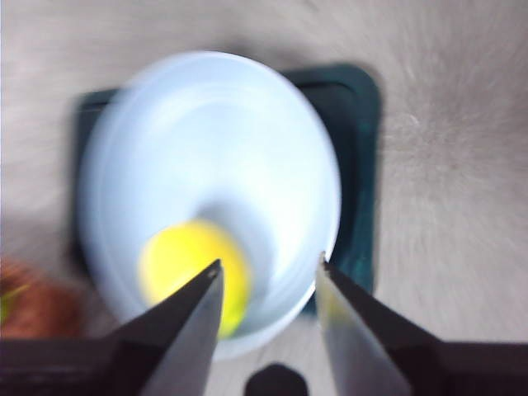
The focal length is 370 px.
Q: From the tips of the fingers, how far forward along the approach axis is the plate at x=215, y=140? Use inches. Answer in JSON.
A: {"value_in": 6.1}
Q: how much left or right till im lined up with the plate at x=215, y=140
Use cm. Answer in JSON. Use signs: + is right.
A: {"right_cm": -3.9}
